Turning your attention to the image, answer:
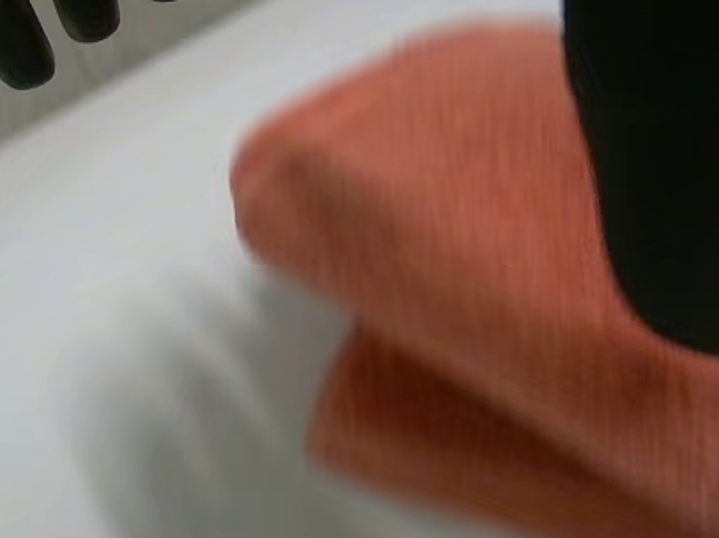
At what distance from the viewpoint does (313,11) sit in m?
0.596

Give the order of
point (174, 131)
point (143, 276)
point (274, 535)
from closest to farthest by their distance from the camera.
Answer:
point (274, 535) → point (143, 276) → point (174, 131)

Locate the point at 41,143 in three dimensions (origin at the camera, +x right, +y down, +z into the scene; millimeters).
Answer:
(-270, -107, 563)

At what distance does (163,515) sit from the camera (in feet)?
0.830

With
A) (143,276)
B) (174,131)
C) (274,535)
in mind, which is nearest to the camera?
(274,535)

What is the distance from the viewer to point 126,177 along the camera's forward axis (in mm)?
442

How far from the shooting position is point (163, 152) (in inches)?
17.94

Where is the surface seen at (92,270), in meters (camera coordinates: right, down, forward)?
(-0.146, 0.001, 0.368)

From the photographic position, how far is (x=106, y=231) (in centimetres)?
39.5

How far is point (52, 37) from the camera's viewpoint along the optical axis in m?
0.596

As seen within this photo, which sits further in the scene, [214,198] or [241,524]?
[214,198]

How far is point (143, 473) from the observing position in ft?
0.874

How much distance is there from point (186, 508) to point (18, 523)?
0.070m

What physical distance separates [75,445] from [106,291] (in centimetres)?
9.4

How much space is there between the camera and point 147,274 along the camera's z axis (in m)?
0.354

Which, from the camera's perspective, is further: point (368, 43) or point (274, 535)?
point (368, 43)

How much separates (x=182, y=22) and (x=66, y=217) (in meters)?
0.319

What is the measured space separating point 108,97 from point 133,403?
0.401m

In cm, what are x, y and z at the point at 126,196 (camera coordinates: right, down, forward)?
(-14.6, -4.5, 42.1)

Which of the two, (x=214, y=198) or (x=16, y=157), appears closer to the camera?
(x=214, y=198)

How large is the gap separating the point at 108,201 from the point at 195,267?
0.111 metres

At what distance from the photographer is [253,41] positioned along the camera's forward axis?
0.585 metres

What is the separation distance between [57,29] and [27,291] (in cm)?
33.5
